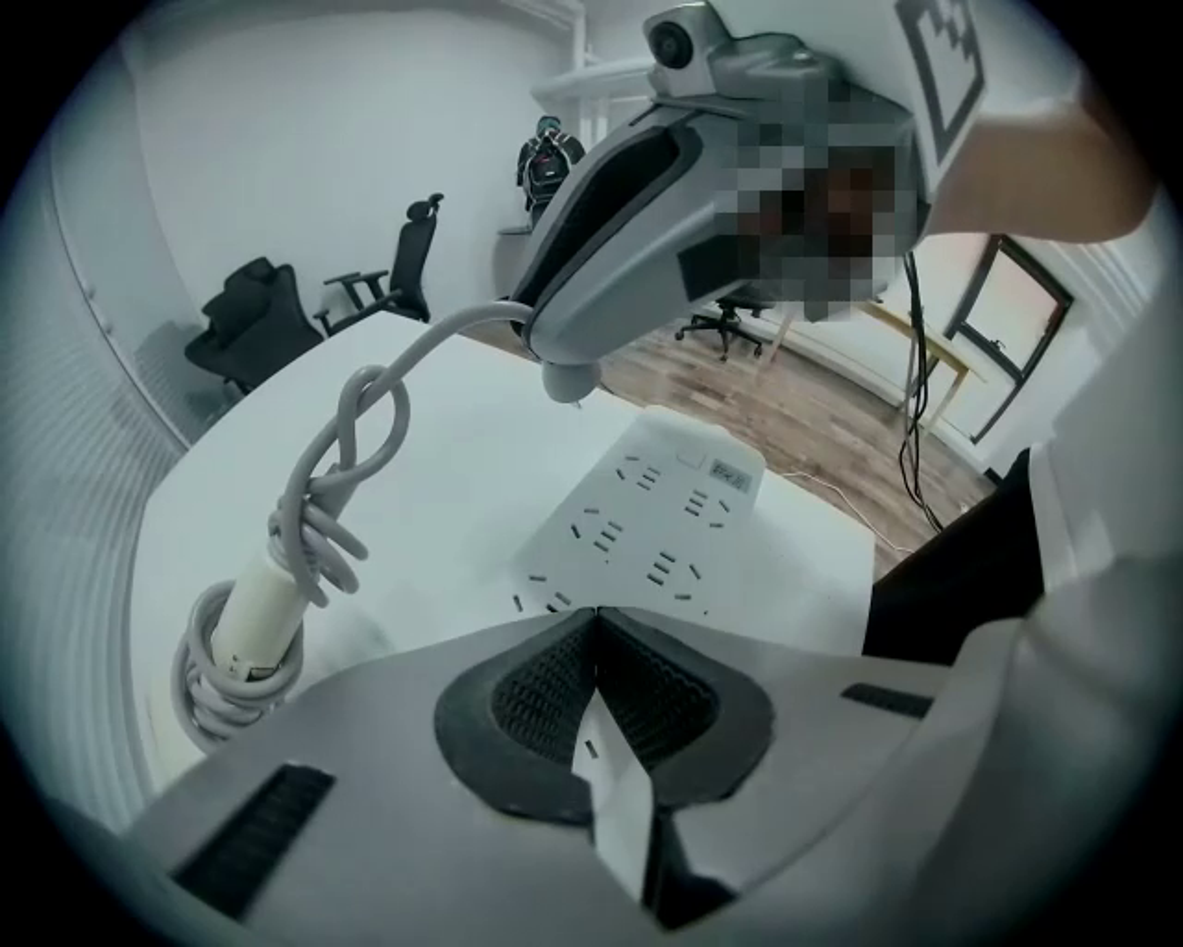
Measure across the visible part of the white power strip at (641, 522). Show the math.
Physical size ≈ 9.6 cm
Endpoints: (559, 503), (746, 547)
Size in pixels = sqrt((746 - 559)^2 + (547 - 503)^2) = 192 px
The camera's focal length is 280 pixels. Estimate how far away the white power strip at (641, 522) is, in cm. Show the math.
Depth = focal length * physical size / size in pixels = 280 * 9.6 / 192 = 14.0 cm
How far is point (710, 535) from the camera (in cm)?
12.7
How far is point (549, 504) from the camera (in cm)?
18.2
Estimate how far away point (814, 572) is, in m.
0.15
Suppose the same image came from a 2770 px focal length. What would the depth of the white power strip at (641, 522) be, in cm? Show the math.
Depth = focal length * physical size / size in pixels = 2770 * 9.6 / 192 = 138.5 cm
